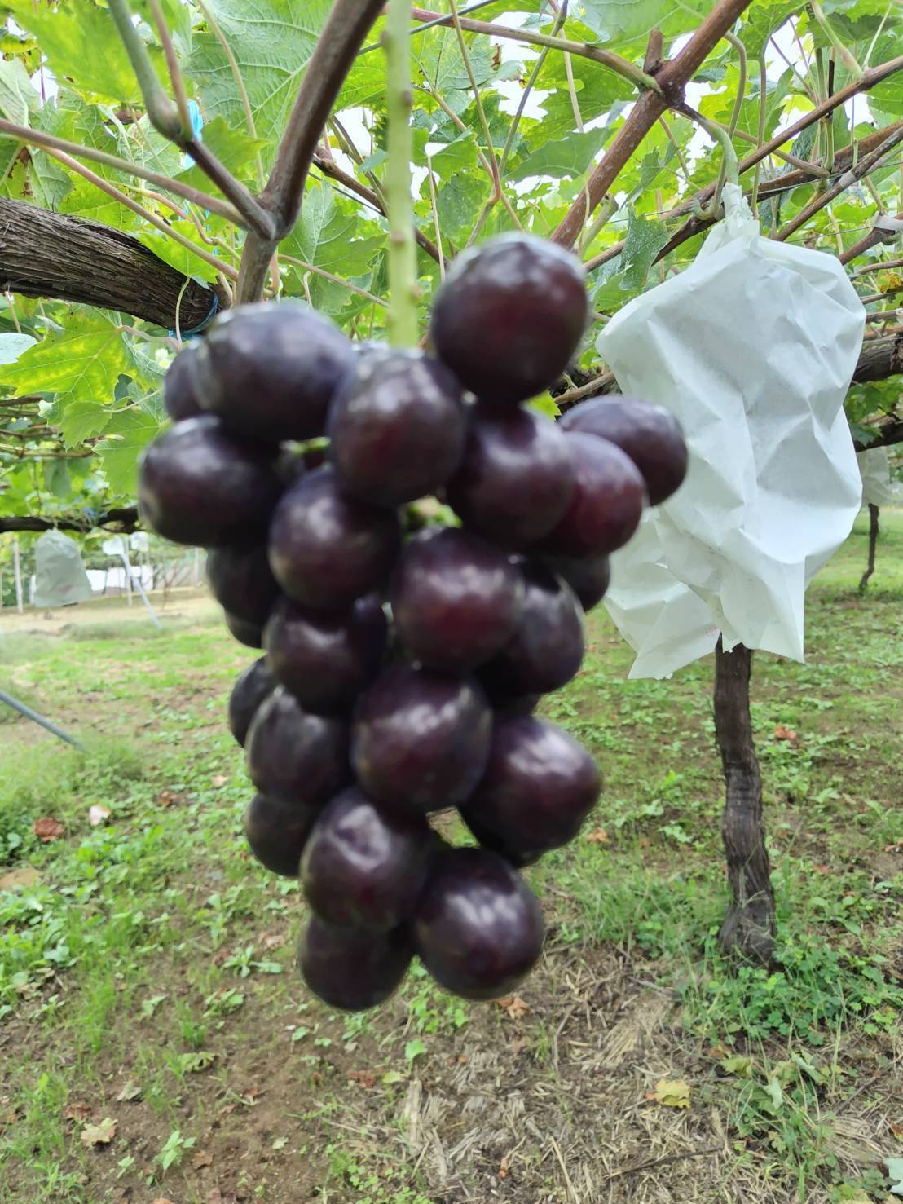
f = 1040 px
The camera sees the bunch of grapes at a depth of 8.0 in.
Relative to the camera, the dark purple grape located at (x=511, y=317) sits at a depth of 7.8 in.
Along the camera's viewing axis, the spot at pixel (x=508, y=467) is 8.1 in out.
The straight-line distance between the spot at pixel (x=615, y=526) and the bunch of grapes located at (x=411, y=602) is 1.9 in.
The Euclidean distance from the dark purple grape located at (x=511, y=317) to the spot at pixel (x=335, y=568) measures 2.3 in.
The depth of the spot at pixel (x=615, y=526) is 8.7 in.
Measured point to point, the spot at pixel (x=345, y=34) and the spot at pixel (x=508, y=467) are 4.3 in apart.
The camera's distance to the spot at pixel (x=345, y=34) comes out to 9.2 in.
